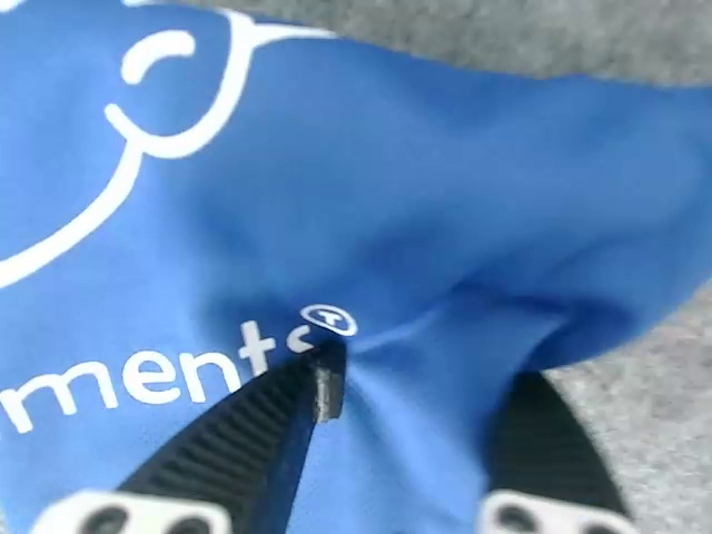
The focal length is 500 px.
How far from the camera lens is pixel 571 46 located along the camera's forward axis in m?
0.08

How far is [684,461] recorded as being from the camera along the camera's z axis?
130 mm

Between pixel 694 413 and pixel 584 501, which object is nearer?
pixel 584 501

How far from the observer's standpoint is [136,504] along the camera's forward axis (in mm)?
73

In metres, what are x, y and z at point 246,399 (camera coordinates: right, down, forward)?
(-0.025, 0.027, 0.104)

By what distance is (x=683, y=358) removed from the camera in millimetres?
116

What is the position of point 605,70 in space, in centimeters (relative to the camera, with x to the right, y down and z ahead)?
(4.1, -3.4, 8.6)

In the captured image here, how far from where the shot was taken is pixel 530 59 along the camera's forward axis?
8.5cm

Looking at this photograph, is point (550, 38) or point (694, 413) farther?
point (694, 413)

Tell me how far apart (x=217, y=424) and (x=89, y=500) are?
0.087 ft

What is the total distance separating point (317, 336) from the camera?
12.4cm

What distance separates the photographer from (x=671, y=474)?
0.13 meters

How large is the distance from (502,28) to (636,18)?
22 millimetres

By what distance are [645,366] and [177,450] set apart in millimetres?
103

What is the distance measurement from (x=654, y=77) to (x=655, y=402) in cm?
7.7

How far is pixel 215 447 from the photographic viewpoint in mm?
91

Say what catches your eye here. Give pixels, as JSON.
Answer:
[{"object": "blue shirt", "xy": [422, 201]}]
